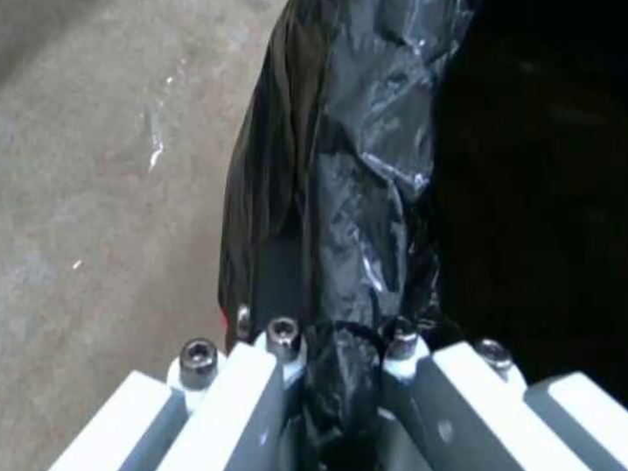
Which sits in front relative to the camera, the point at column 58, row 326 or the point at column 273, row 251?
a) the point at column 58, row 326
b) the point at column 273, row 251
b) the point at column 273, row 251

Which sits in front relative to the camera, the point at column 595, row 347 or the point at column 272, row 253?
a) the point at column 272, row 253
b) the point at column 595, row 347
a) the point at column 272, row 253

Which sits in front relative to the camera, the point at column 26, row 396 or the point at column 108, row 101?
a) the point at column 26, row 396
b) the point at column 108, row 101
a) the point at column 26, row 396

What is the distance between the point at column 108, row 101 and the point at column 272, row 253, measured point to point?
a) 26.0 cm
b) 45.3 cm
c) 14.9 cm
b) 45.3 cm

depth of the point at column 289, row 189
a) 12.5 cm
b) 47.8 cm
c) 24.4 cm
d) 6.4 cm
a) 12.5 cm

Measure the point at column 595, row 347 to the point at column 26, row 396, straight line.
a) 28.4 cm
b) 45.6 cm
b) 45.6 cm

Roughly how far is the point at column 289, row 189 from the point at column 273, row 251 in the actual scene?
1.4 cm.

